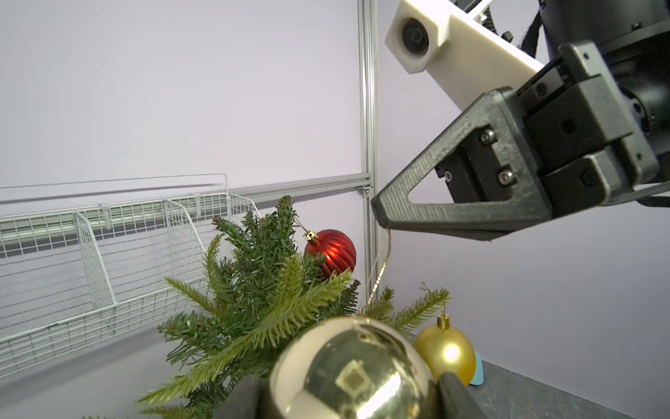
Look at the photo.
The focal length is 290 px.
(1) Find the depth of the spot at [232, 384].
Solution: Roughly 21.2 cm
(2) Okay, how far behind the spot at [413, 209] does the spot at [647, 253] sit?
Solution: Roughly 35.9 cm
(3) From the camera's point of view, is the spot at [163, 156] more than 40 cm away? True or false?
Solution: True
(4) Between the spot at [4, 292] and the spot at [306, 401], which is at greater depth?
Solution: The spot at [4, 292]
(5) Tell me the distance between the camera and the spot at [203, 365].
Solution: Roughly 18.7 cm
